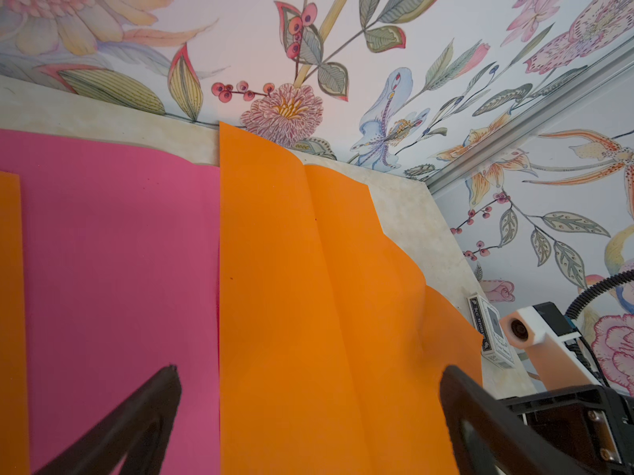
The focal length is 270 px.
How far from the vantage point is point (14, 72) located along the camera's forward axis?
15.4 centimetres

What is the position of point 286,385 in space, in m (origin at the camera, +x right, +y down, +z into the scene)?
(-0.020, 0.091, 0.176)

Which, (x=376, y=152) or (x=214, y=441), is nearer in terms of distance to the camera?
(x=214, y=441)

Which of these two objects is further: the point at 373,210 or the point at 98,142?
the point at 373,210

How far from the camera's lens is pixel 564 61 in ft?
1.32

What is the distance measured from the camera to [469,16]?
9.99 inches

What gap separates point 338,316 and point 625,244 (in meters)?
0.54

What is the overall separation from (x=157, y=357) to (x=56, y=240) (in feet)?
0.25

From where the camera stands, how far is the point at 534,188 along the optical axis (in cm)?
52.9

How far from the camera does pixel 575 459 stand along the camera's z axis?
189 millimetres

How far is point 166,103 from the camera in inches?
8.31

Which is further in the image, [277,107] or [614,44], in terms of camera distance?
[614,44]

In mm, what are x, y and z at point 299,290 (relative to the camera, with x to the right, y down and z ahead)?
(-15, 40, 218)

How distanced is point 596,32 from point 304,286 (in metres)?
0.51

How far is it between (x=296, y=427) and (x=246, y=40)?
251 mm

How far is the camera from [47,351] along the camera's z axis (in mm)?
114

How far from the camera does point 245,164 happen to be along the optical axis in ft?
0.77

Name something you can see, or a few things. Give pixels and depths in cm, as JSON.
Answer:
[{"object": "small white card", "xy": [490, 329], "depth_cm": 40.7}]
